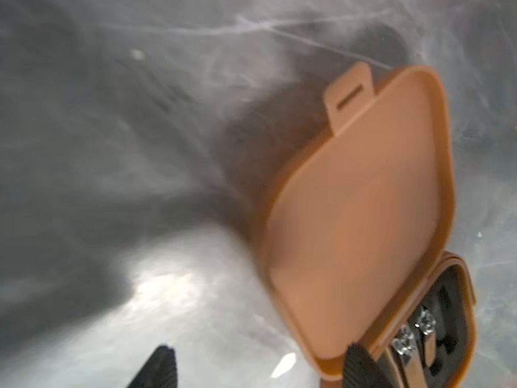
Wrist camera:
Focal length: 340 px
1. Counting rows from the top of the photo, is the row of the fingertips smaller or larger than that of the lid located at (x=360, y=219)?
larger
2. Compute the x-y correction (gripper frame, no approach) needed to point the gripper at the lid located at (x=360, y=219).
1.6 inches to the right, 0.0 inches up
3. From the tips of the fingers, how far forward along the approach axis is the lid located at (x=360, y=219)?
roughly 2.5 inches
